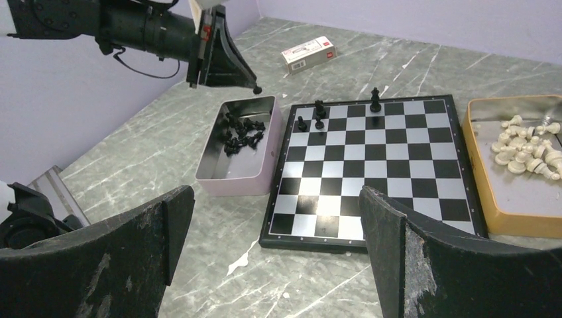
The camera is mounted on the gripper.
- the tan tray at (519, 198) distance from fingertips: 37.4 cm
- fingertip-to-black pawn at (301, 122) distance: 37.7 cm
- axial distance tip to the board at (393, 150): 20.9 cm
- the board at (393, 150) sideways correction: right by 16.8 cm
